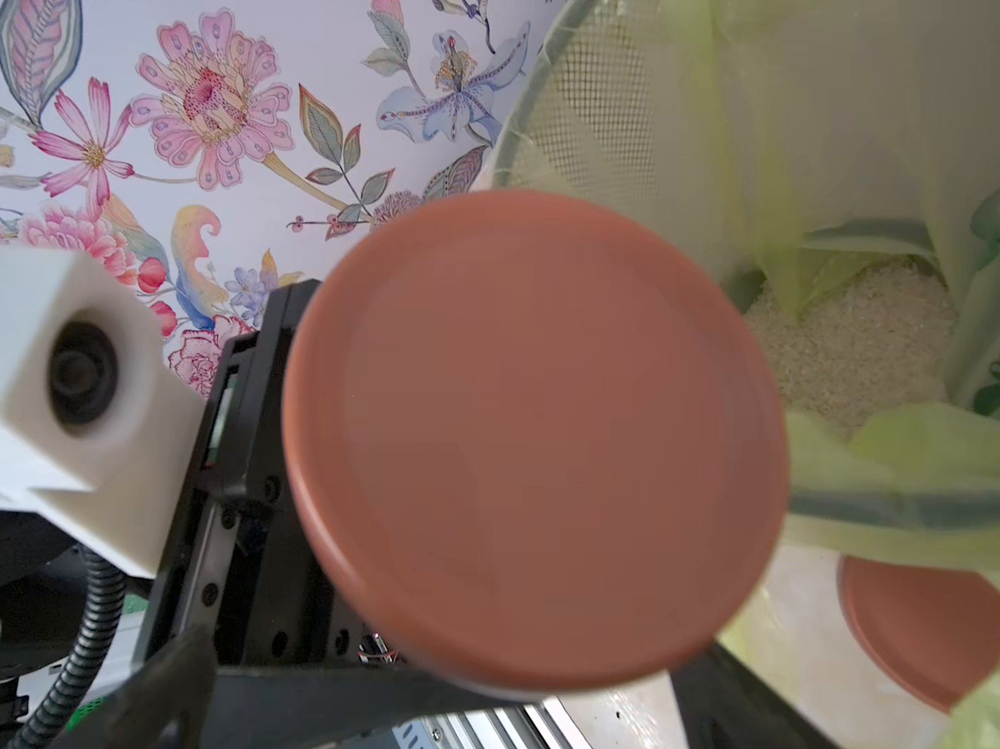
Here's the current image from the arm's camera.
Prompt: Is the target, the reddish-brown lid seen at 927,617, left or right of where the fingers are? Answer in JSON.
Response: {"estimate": "right"}

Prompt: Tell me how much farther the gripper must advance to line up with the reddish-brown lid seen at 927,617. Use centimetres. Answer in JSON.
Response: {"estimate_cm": 7.7}

